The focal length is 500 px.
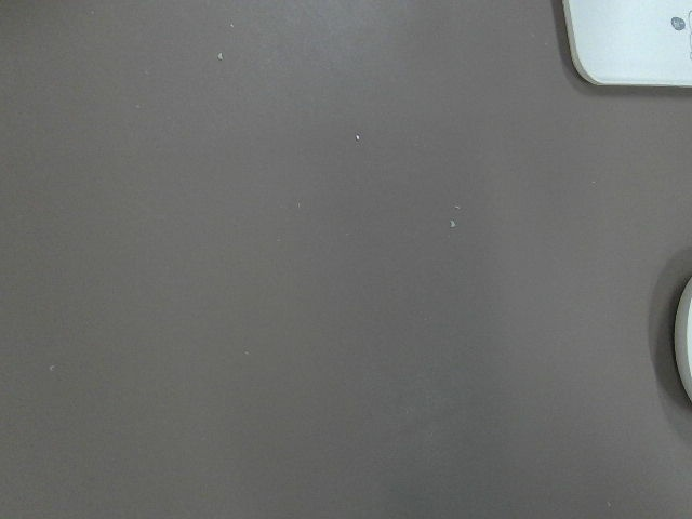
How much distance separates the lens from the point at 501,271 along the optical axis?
444mm

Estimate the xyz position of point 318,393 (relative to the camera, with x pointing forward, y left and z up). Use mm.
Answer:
(361, 20, -94)

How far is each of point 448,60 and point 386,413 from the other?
29.9cm

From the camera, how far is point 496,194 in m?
0.45

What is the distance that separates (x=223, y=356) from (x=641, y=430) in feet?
1.44

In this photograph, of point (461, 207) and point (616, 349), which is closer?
point (461, 207)

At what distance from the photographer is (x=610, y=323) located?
0.50m

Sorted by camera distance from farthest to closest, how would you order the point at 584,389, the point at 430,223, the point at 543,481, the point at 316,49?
the point at 584,389, the point at 543,481, the point at 430,223, the point at 316,49

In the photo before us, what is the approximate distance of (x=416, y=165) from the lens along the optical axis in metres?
0.41

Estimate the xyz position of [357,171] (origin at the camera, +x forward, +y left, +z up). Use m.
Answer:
(0.386, -0.008, 0.070)

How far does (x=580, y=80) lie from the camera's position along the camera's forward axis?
0.51 metres

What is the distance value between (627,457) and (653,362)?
10.3 centimetres

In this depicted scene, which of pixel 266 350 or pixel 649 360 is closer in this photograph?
pixel 266 350

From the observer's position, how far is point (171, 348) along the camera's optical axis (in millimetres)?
319

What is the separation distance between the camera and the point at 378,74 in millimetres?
401

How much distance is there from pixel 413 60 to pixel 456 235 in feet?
0.49

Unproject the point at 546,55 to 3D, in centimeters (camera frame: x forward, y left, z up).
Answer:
(48.7, -19.4, 20.1)

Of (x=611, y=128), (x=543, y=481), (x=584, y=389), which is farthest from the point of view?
(x=611, y=128)

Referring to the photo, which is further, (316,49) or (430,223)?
(430,223)

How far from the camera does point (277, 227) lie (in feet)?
1.17

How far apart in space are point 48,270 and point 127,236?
0.05 m

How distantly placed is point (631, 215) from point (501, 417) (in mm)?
266

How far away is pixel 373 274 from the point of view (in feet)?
1.27
